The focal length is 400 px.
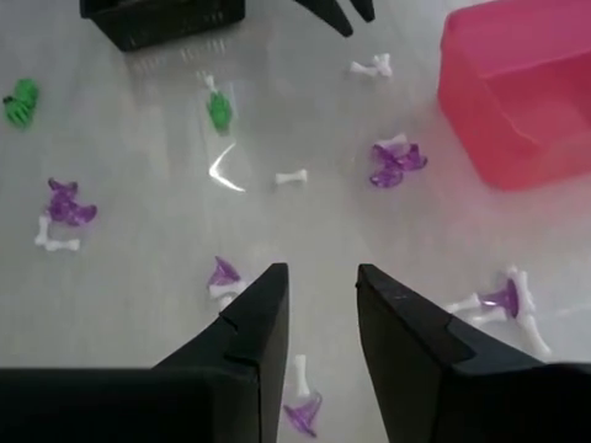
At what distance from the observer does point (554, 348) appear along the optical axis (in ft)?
0.773

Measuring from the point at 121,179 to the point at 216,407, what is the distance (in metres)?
0.322

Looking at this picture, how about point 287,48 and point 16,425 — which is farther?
point 287,48

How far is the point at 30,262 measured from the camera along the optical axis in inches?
11.63

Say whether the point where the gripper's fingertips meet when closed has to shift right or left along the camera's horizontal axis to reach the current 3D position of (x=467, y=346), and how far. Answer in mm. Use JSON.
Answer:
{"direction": "right", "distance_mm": 18}

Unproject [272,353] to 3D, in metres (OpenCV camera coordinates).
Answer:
(-0.004, 0.023, 0.071)

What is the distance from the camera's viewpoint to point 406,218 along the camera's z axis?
284 mm

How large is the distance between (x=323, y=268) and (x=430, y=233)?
0.257 feet

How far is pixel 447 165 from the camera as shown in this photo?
0.302 metres

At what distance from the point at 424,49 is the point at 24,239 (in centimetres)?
37.1

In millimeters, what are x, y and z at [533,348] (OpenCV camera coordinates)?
(141, 75, 236)

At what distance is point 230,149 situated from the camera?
1.076ft

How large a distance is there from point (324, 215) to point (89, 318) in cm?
17.6

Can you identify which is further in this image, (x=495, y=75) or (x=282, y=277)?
(x=495, y=75)

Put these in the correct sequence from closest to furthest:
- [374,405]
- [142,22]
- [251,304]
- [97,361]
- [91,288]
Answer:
[251,304] < [374,405] < [97,361] < [91,288] < [142,22]

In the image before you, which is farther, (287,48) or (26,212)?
(287,48)

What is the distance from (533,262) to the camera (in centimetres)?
26.1

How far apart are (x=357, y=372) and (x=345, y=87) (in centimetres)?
23.3

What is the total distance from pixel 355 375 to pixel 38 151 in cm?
32.1

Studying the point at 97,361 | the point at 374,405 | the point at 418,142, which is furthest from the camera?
the point at 418,142

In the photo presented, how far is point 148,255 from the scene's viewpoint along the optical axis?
0.289 metres

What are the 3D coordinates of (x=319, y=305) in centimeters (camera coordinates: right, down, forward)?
(1.6, 5.4, 26.1)

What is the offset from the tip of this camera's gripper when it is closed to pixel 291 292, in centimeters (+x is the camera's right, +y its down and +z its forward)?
(-1.3, 2.9, 15.7)

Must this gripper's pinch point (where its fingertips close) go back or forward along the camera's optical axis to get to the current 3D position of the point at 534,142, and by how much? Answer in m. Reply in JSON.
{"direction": "forward", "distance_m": 0.118}

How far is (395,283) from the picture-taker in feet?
0.307

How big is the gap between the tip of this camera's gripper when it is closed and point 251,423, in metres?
0.059

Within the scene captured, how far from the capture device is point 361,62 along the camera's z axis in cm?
36.2
